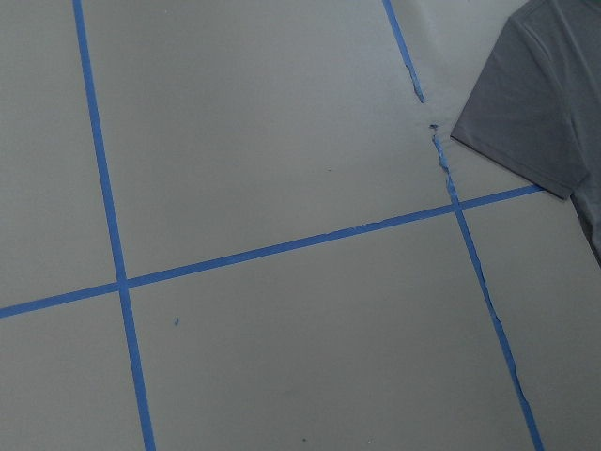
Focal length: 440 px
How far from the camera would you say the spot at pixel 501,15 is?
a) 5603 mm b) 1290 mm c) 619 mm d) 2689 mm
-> c
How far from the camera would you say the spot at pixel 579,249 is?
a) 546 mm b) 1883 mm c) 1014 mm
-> a
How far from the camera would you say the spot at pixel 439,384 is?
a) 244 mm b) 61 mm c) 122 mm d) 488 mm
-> d
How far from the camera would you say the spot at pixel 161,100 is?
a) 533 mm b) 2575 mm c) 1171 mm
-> a
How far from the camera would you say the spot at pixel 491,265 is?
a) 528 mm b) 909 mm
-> a
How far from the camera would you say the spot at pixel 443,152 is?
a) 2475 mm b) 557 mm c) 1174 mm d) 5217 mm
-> b
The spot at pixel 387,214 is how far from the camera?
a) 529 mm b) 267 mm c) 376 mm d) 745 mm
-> a
